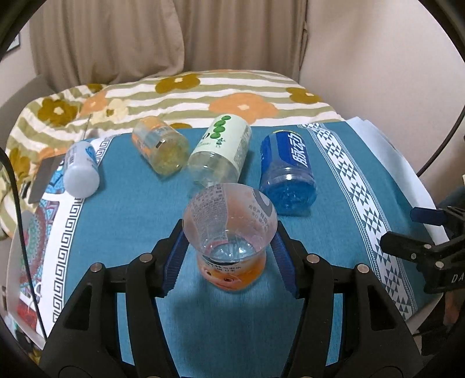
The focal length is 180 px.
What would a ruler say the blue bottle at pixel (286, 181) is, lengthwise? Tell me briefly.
I'd say 102 millimeters.
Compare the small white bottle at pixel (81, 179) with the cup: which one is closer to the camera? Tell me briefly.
The cup, it seems.
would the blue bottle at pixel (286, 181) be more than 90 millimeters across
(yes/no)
No.
